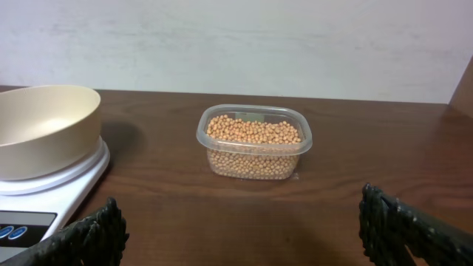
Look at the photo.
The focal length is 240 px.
**Question:** If you push the bowl seen at (49, 114) toward the centre of the photo, on which side of it are you, right or left?
**Answer:** left

**Question:** Which way should the wrist camera pan, left or right, to push the scale seen at (41, 199) out of the image soonest?
**Answer:** right

